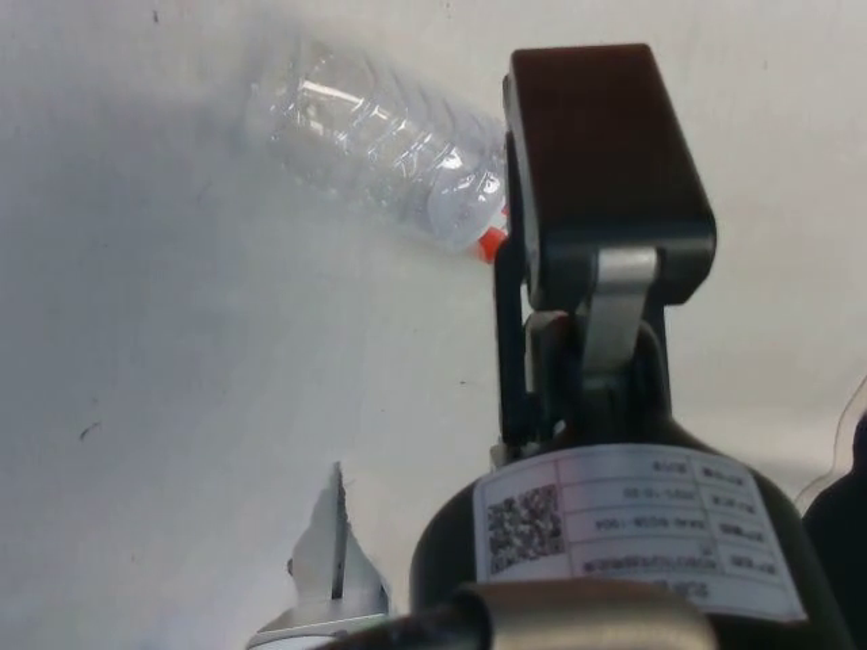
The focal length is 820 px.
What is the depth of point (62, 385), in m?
0.461
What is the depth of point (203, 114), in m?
0.381
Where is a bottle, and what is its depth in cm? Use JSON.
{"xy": [354, 127], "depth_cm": 33.8}
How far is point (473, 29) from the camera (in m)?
0.385
